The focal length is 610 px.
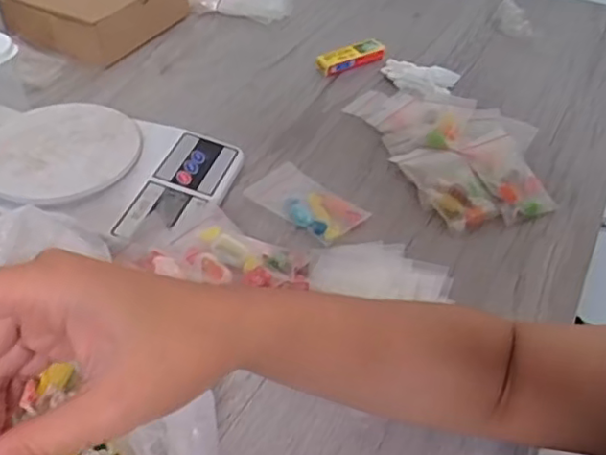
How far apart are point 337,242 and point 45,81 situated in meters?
0.38

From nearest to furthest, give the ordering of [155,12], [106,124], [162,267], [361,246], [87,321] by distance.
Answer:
[87,321]
[162,267]
[361,246]
[106,124]
[155,12]

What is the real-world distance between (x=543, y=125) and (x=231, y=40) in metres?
0.36

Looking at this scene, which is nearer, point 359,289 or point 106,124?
point 359,289

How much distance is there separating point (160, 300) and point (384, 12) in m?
0.66

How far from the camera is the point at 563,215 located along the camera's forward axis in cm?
52.6

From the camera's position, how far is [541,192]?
53.6cm

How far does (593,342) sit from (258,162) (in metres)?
0.34

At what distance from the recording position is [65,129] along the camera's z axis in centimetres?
54.7

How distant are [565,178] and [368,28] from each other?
0.35 m

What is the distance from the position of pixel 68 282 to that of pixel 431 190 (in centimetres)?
37.0

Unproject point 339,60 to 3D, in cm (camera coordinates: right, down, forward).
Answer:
(4.2, -18.8, 68.5)

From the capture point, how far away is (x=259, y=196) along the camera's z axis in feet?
1.74

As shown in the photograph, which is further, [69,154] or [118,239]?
[69,154]

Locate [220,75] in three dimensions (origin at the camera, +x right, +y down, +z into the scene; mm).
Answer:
(-92, -168, 670)

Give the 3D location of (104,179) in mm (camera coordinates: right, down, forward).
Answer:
(-166, -40, 509)

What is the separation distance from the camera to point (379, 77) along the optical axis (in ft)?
2.24

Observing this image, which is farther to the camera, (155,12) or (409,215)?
(155,12)

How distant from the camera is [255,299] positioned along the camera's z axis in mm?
249

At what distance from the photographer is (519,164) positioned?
21.42 inches

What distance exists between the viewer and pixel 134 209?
50.1cm

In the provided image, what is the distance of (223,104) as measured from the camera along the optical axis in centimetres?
64.3

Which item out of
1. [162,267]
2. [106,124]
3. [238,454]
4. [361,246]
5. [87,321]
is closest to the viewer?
[87,321]
